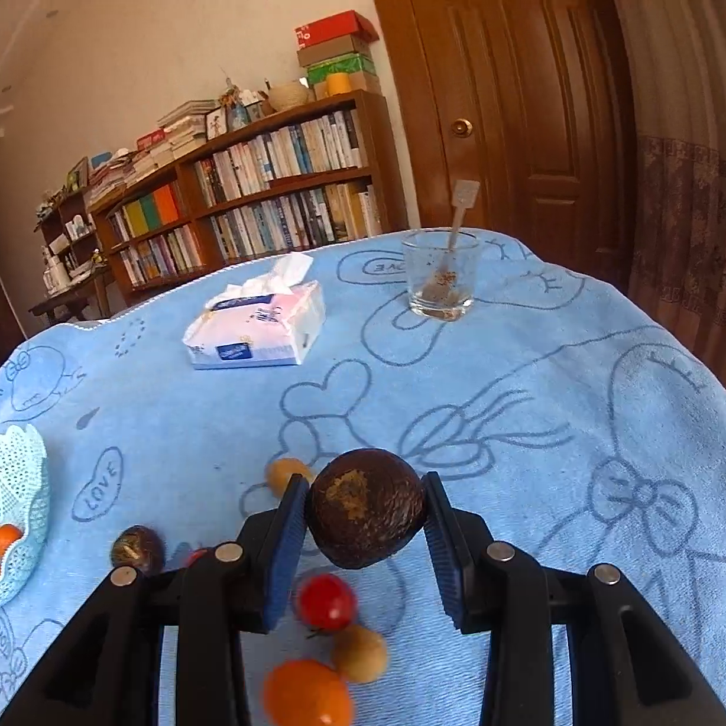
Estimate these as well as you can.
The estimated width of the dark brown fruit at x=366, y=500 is 3.8 centimetres.
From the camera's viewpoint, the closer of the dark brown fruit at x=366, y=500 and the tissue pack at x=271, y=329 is the dark brown fruit.
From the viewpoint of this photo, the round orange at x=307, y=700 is 10.2 centimetres away.
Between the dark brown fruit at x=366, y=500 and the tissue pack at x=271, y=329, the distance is 23.4 centimetres.
